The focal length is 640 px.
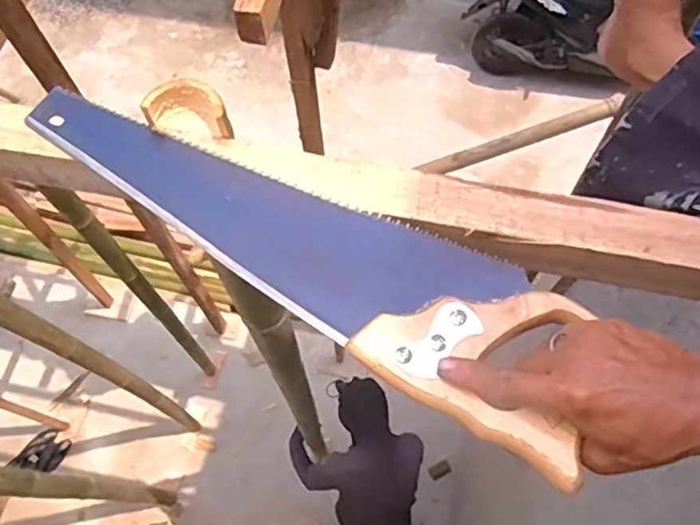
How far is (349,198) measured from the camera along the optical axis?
529 mm

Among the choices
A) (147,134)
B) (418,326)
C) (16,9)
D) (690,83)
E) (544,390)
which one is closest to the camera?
(544,390)

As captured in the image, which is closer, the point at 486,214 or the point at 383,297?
the point at 383,297

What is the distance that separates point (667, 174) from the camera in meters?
0.60

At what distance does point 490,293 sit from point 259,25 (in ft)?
2.25

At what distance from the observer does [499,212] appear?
20.92 inches

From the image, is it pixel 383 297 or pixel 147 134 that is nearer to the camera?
pixel 383 297

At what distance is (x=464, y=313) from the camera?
45.6 cm

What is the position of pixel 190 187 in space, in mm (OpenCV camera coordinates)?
(-134, -63, 530)

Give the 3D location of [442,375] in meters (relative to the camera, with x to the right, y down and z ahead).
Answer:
(0.061, 0.076, 0.433)

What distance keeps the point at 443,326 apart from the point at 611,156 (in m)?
0.31

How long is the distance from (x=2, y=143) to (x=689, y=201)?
58.7cm

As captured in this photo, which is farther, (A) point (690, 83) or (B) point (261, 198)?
(A) point (690, 83)

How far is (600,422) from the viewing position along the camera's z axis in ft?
1.29

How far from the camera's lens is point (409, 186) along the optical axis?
53.9 centimetres

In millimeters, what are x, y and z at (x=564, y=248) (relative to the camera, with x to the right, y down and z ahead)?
(172, -11, 524)

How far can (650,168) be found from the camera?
2.004 ft

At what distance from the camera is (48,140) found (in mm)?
552

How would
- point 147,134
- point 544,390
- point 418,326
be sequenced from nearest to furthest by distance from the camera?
point 544,390 < point 418,326 < point 147,134

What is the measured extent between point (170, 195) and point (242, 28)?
574mm

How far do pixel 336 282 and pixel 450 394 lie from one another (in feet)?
0.40

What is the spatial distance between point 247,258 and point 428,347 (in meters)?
0.16

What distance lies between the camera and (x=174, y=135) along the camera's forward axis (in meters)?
0.56
